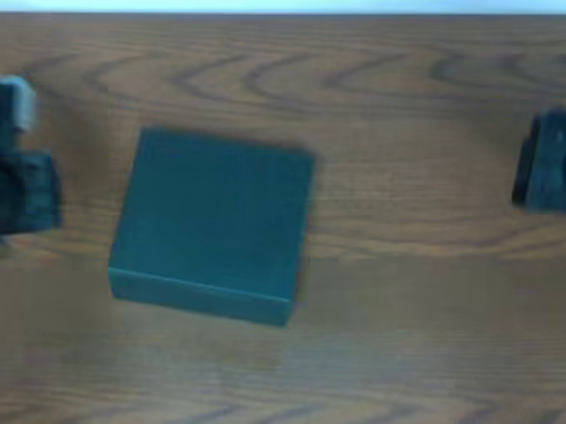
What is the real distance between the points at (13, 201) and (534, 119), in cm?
39.4
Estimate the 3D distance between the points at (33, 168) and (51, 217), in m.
0.042
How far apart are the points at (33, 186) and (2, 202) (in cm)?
4.6
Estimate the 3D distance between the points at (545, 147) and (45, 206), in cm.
38.7
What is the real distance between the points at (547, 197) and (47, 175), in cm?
38.5
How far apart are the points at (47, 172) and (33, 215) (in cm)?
3.9
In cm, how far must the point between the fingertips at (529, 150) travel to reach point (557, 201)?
10.5
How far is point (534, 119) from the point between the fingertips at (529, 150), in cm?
10.5
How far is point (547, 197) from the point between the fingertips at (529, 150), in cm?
10.7
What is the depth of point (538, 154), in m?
0.537
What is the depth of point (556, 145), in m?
0.537
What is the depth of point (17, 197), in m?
0.667
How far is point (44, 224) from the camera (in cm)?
68.8
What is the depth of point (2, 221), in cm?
65.7
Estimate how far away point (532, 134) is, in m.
0.540
